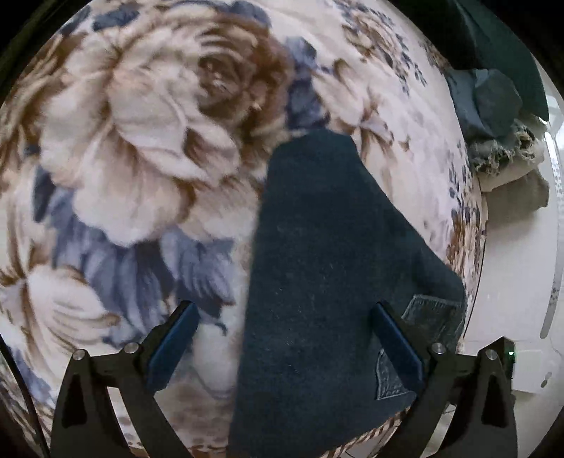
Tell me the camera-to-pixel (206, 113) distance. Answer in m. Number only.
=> 0.109
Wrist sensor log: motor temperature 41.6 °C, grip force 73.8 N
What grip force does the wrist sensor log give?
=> The grip force is 73.8 N.
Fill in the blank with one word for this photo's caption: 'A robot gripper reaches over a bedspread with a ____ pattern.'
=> Floral
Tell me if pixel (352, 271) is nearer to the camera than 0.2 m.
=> Yes.
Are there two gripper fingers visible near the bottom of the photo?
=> Yes, two gripper fingers are visible there.
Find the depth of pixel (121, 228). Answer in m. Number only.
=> 0.094
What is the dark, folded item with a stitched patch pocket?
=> A dark garment, likely pants
